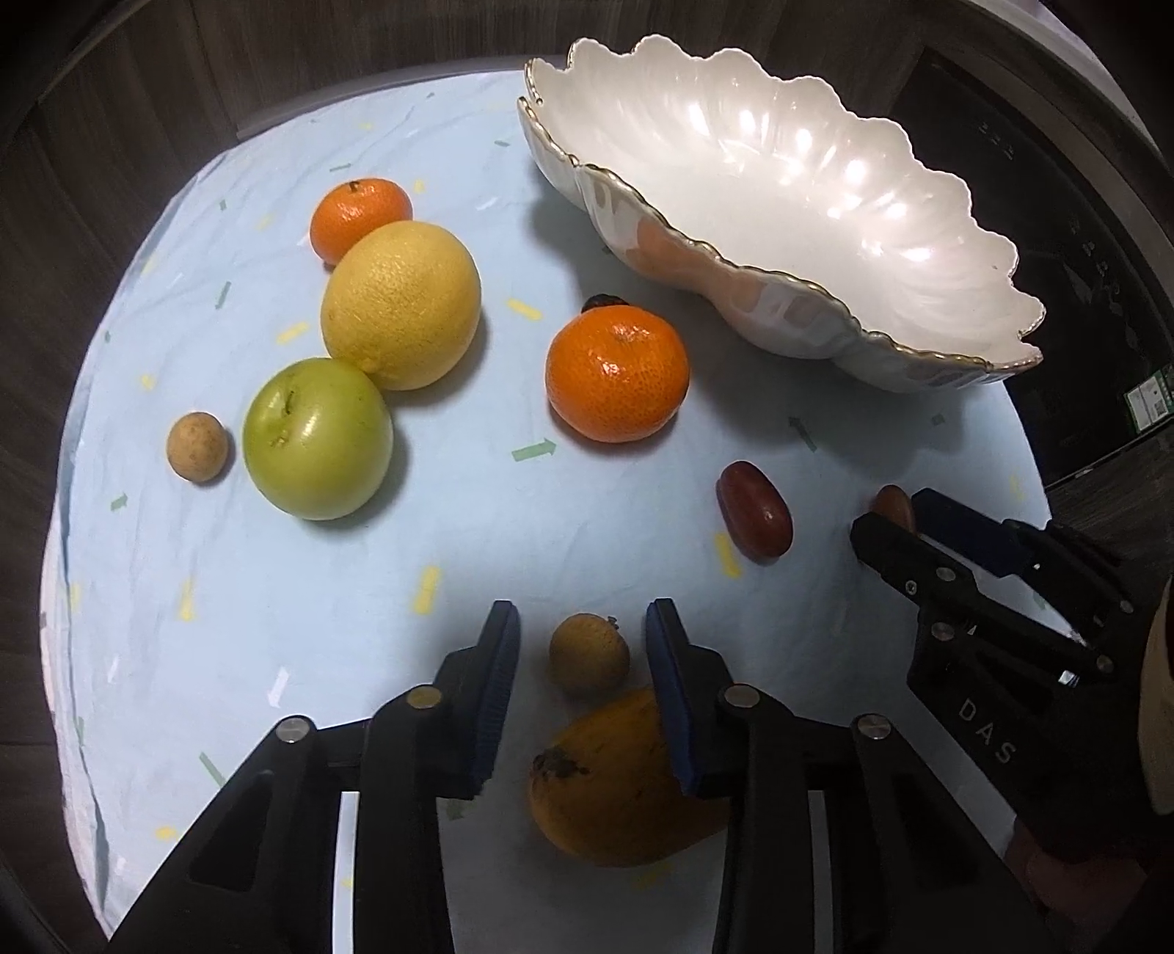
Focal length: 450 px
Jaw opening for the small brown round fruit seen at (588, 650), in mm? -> 23 mm
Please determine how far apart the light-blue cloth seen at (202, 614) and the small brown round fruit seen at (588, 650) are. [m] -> 0.139 m
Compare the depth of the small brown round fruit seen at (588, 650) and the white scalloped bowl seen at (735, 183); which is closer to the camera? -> the small brown round fruit
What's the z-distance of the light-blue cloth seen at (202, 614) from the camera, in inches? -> 4.5 in
